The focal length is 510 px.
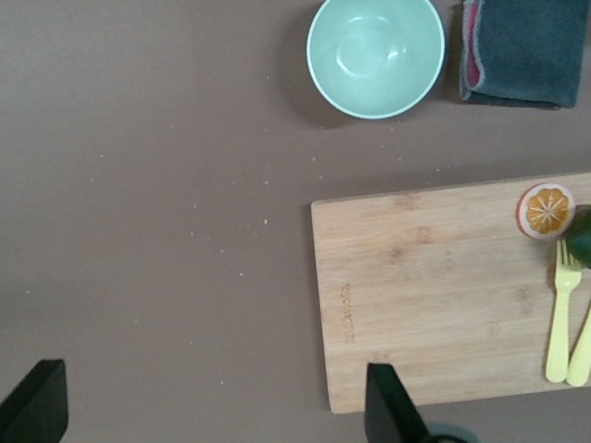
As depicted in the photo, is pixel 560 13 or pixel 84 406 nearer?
pixel 560 13

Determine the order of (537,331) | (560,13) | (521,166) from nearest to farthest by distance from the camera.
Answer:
1. (560,13)
2. (521,166)
3. (537,331)

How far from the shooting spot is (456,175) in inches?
20.65

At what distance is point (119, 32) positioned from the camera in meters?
0.465

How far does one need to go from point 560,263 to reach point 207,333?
1.211 ft

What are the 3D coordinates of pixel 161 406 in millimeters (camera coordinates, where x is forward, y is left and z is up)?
(570, 151, -207)

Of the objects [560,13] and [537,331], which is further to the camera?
[537,331]

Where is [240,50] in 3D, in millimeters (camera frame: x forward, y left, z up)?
(478, 53, 165)

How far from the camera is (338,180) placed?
0.517 metres

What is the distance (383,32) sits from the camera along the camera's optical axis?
466 mm

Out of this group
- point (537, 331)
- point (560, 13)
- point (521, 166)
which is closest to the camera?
point (560, 13)

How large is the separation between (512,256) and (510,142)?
116 mm

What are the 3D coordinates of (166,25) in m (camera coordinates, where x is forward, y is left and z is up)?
(0.467, 0.123, 0.187)

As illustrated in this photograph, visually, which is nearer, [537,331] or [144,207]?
[144,207]

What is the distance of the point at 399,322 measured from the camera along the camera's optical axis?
0.547 meters

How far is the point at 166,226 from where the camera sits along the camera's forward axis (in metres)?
0.518

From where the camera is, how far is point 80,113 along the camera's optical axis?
0.482 m

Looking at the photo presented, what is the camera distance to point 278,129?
0.500 meters

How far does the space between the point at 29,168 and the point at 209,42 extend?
22.2 cm

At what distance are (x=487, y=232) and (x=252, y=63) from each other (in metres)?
0.288

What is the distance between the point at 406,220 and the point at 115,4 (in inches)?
13.84

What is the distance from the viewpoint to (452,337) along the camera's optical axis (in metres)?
0.556

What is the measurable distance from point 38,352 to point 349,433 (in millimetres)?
357
